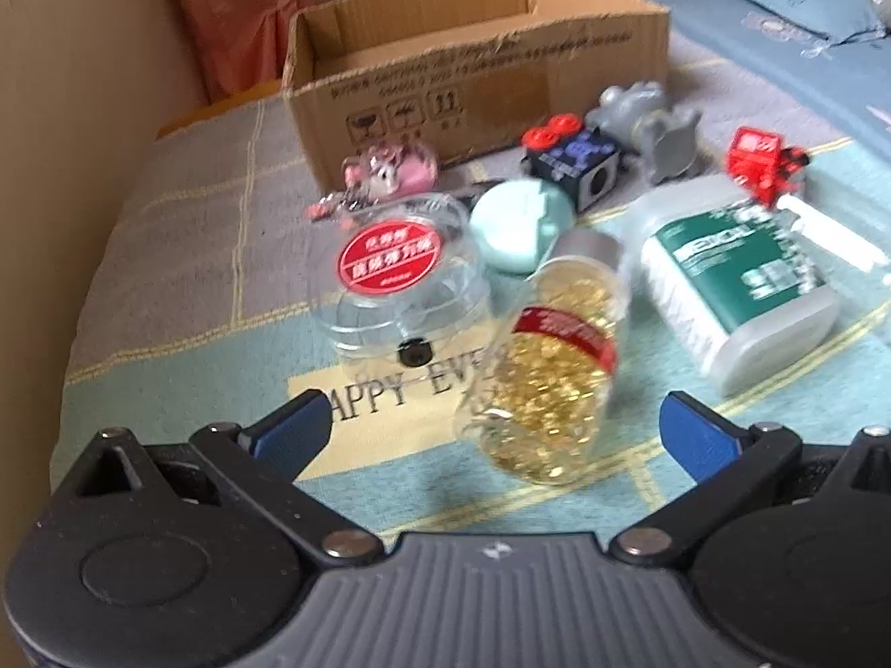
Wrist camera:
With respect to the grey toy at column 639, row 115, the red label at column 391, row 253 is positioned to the left in the frame.
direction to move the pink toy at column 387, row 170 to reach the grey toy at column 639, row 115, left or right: right
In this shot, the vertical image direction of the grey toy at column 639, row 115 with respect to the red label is up.
